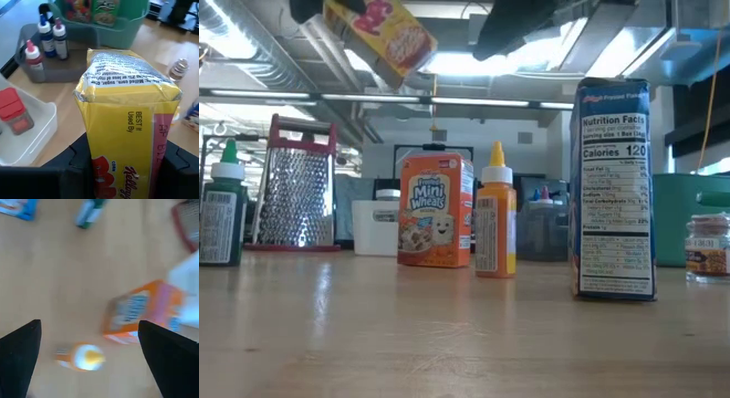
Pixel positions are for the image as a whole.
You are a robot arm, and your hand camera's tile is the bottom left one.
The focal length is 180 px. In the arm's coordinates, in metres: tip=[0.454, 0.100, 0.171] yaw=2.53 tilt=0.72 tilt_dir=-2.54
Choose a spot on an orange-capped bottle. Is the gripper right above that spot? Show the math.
Orange-capped bottle: pixel (84, 356)
Spot straight below the gripper: (46, 344)
Offset right in the image: about 0.026 m
Offset up in the image: about -0.018 m
Image right, in the arm's axes = (cos(yaw), sin(yaw)) = (cos(2.53), sin(2.53)) = (-0.819, 0.574)
Image up, in the arm's axes = (-sin(yaw), cos(yaw)) = (-0.574, -0.819)
Move = offset right * image right + offset up * image up = 0.026 * (-0.819, 0.574) + (-0.018) * (-0.574, -0.819) = (-0.011, 0.030) m
Goal = tip + move = (0.454, 0.100) + (-0.011, 0.030) = (0.443, 0.130) m
Length of the move = sqrt((-0.011)^2 + 0.030^2) = 0.032 m
Lined up (within 0.02 m)? 0.032 >= 0.02, so no
